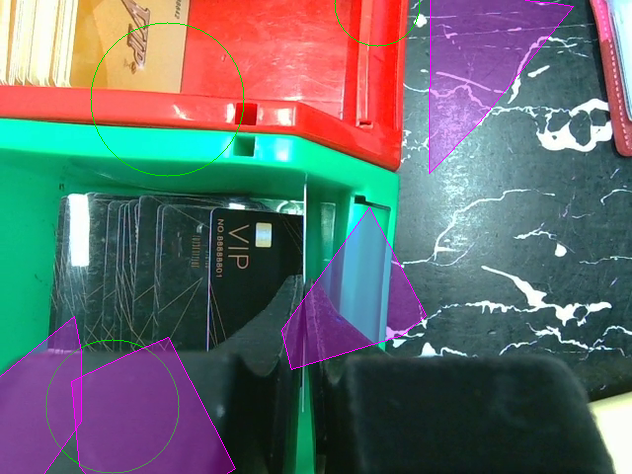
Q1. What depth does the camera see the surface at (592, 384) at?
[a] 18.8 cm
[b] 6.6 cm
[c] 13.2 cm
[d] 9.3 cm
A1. a

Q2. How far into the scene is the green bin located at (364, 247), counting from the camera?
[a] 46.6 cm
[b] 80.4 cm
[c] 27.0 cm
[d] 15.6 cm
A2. d

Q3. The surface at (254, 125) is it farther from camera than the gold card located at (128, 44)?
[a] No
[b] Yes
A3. a

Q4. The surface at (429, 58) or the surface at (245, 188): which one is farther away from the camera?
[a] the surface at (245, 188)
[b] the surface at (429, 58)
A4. b

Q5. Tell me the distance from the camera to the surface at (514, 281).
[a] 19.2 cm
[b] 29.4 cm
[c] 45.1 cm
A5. a

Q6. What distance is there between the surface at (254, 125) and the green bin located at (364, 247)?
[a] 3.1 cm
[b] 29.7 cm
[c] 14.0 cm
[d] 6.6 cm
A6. d

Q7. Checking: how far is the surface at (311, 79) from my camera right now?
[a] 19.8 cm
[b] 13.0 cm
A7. a

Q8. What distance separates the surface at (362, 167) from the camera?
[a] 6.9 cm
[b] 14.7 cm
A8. b

